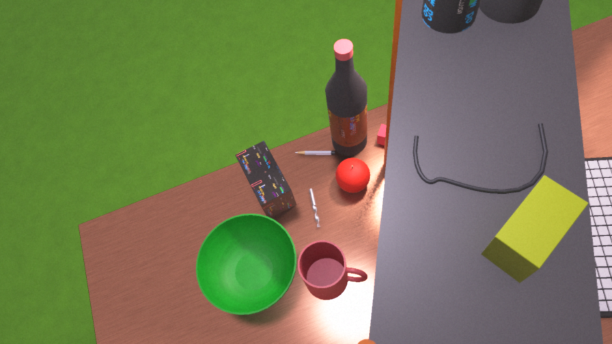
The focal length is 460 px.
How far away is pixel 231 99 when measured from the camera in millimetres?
2114

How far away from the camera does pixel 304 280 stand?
0.767m

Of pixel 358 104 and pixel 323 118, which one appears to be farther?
pixel 323 118

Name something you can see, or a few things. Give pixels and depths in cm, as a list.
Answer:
- mug [326, 270]: 87.7 cm
- bottle [347, 103]: 81.2 cm
- pencil [317, 152]: 98.5 cm

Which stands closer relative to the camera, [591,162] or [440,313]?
[440,313]

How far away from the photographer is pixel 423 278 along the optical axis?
0.356 m

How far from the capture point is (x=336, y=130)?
0.906 m

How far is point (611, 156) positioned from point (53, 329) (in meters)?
1.875

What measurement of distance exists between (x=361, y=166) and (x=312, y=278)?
0.773ft

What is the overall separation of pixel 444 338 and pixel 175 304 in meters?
0.667

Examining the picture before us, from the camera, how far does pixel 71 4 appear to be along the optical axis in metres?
2.520

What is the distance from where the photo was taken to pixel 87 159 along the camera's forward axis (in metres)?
2.063

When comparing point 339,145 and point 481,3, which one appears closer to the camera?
point 481,3

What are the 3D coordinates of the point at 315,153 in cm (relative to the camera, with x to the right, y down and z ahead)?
(2.1, -4.0, 98.6)

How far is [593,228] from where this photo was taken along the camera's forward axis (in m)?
0.840

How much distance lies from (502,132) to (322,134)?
62.7 centimetres

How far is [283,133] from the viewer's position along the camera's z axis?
200.1 centimetres

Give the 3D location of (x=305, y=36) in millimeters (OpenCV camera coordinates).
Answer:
(-2, -655, 2225)
